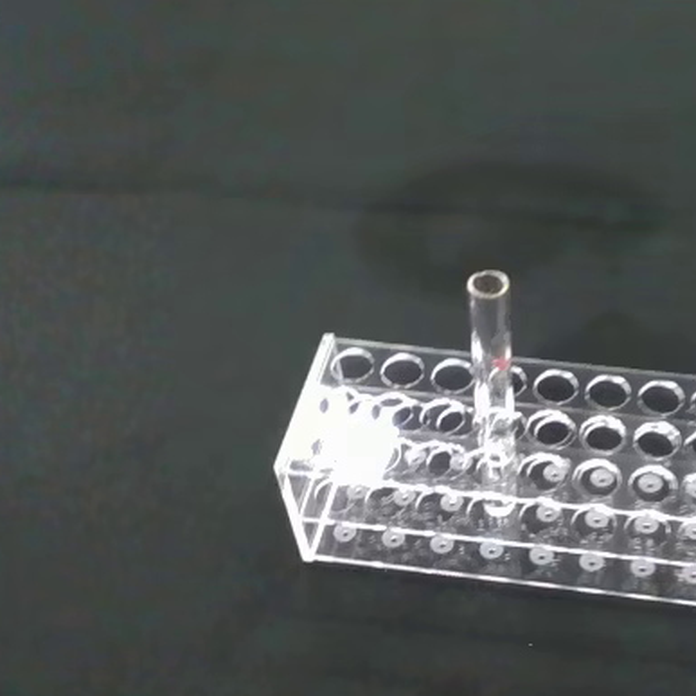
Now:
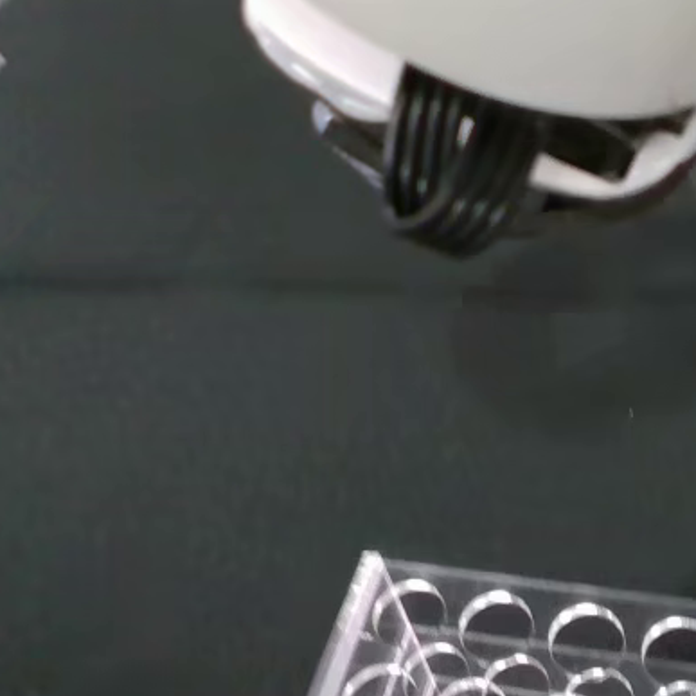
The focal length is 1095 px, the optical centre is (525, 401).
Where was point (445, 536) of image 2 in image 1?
hidden
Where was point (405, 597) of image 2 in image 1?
[345, 359]
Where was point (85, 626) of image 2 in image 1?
[117, 403]
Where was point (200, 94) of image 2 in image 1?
[155, 55]
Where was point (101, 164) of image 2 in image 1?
[81, 103]
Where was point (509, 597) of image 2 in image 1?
[409, 357]
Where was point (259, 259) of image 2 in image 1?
[214, 178]
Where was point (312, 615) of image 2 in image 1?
[272, 397]
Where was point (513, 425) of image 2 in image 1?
[401, 289]
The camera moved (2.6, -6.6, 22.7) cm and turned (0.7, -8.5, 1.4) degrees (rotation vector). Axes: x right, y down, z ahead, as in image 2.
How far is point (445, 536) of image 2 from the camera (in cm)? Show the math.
Match in image 1: hidden, so can't triangulate
Depth by eye ≈ 39.0 cm
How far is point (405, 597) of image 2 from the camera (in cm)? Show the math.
Match in image 1: (345, 359)
Lens distortion: small
Without the rotation = (345, 359) rotated by (-0.7, 8.5, -1.4) degrees = (508, 375)
Disparity in y = 375 − 597 = -222 px
Pixels from centre = 375 − 401 = -26 px
Depth = (focal length × move down − pixels from centre × move ahead) / disparity = (1095 × (-6.6) − (-26) × 22.7) / (-222) = (-7227 − (-590.2)) / (-222) = -6636.8 / (-222) = 29.9 cm
